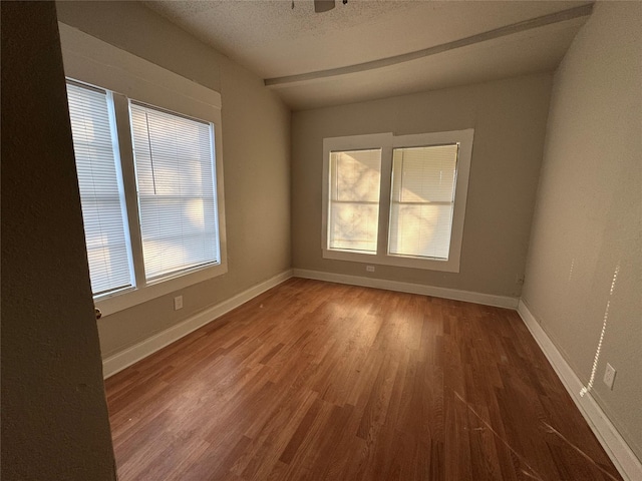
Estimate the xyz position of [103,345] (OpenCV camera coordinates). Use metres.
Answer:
(-1.52, 0.74, 1.78)

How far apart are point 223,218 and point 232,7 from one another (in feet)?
5.78

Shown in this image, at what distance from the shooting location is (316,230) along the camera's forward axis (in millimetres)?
3998

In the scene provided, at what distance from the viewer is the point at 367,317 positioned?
2.82 m

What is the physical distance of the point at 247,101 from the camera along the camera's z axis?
2912 millimetres

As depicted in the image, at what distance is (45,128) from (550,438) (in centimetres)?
237

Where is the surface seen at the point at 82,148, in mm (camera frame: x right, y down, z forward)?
(-1527, -588, 1630)

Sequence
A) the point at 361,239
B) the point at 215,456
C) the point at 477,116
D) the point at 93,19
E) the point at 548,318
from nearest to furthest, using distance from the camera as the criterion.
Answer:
the point at 215,456 < the point at 93,19 < the point at 548,318 < the point at 477,116 < the point at 361,239

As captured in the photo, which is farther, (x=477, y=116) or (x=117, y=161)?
(x=477, y=116)

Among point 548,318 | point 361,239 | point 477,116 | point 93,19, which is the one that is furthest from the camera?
point 361,239

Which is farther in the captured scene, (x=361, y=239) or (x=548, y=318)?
(x=361, y=239)

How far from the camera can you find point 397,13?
1.96 m

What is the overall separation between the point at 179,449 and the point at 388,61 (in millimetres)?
3451

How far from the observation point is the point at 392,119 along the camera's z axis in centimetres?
330

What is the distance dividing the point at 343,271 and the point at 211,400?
2.58 meters

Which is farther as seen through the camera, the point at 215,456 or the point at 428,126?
the point at 428,126

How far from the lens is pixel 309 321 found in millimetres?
2701

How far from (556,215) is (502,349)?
1272mm

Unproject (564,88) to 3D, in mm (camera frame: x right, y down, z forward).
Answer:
(2206, -1378, 2307)

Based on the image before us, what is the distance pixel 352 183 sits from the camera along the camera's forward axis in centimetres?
370

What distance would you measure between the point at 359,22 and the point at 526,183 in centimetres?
239

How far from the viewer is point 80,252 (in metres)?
0.52

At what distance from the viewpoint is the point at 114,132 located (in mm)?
1782
